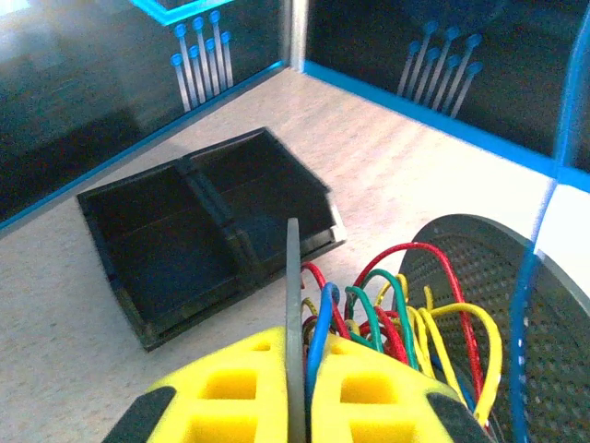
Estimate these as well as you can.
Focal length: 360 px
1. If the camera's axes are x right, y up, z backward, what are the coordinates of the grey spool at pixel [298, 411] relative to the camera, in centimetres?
0.1, -3.6, -6.7
